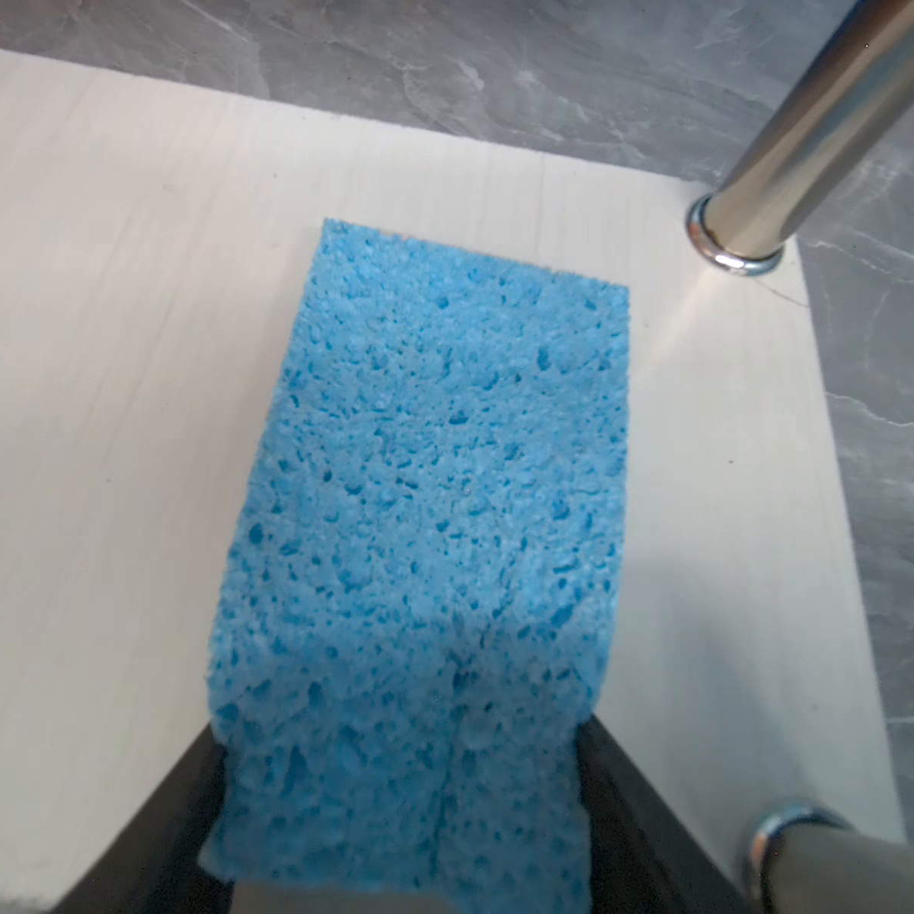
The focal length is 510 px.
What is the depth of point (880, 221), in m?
0.265
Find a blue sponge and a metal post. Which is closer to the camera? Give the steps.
Blue sponge: at (435, 474), depth ≈ 10.3 cm
Metal post: at (816, 134), depth ≈ 12.6 cm
Compare the depths: 10.3 < 12.6
Closer to the camera: blue sponge
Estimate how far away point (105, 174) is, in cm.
15.2
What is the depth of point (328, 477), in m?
0.100
